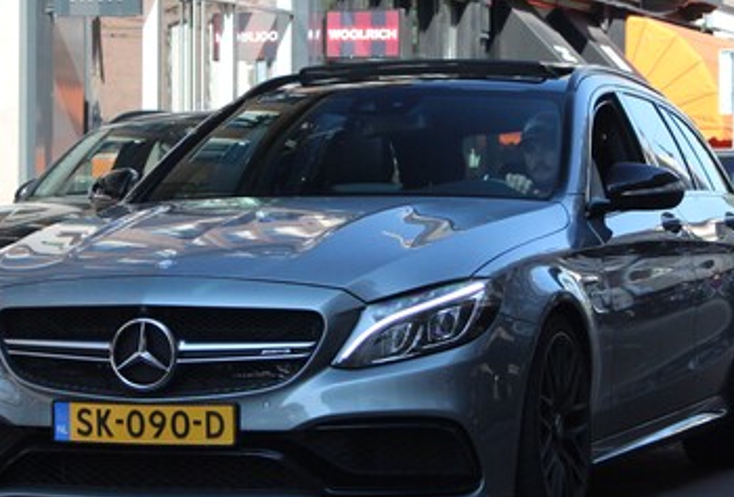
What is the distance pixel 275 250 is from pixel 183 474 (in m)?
0.77

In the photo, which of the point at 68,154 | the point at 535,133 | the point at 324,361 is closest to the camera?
the point at 324,361

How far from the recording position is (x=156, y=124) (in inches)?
621

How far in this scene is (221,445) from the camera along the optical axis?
24.5ft

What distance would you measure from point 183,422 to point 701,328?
124 inches

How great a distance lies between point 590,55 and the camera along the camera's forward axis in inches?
1593

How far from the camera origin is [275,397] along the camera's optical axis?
24.4 feet

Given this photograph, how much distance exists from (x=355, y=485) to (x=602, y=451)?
1453 millimetres

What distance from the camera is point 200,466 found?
298 inches

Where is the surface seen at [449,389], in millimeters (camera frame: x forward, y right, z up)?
(7539, 251, -426)

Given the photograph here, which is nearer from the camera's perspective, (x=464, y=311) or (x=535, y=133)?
(x=464, y=311)

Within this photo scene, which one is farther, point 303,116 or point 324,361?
point 303,116

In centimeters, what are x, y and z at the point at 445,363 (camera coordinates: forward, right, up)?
(754, 24, -35)

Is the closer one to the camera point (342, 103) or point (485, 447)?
point (485, 447)

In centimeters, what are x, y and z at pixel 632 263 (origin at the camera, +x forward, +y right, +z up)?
(909, 97, -5)

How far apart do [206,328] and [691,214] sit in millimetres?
3231

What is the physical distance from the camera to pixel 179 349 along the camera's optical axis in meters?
7.51

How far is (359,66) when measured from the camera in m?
9.89

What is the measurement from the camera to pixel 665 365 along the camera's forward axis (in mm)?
9467

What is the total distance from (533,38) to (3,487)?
30.3m

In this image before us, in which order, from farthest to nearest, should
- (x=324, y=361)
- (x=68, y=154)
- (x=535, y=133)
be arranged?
(x=68, y=154) → (x=535, y=133) → (x=324, y=361)

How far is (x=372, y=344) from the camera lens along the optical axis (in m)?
7.51

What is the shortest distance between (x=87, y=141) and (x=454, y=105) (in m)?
6.66
